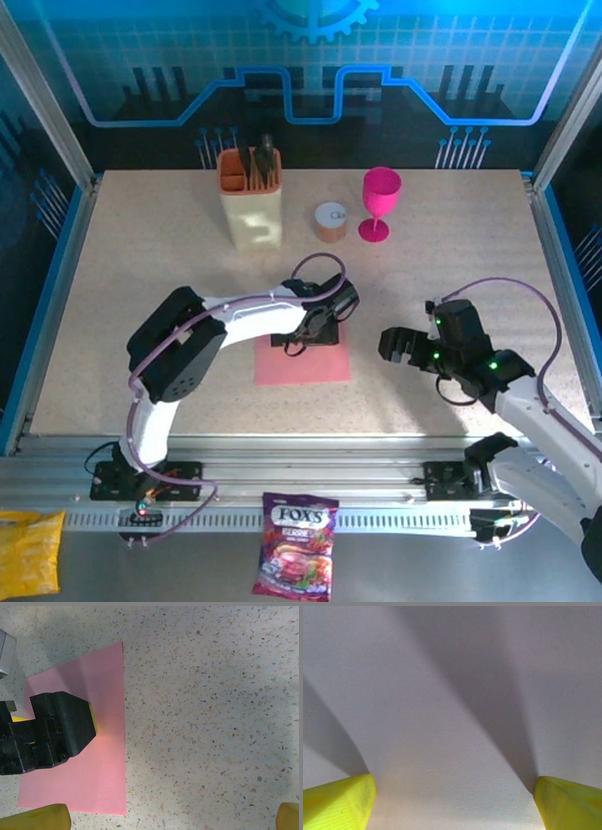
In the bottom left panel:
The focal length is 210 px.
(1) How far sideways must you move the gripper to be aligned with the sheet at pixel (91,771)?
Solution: 3.7 in left
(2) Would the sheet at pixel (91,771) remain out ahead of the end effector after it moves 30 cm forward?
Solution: No
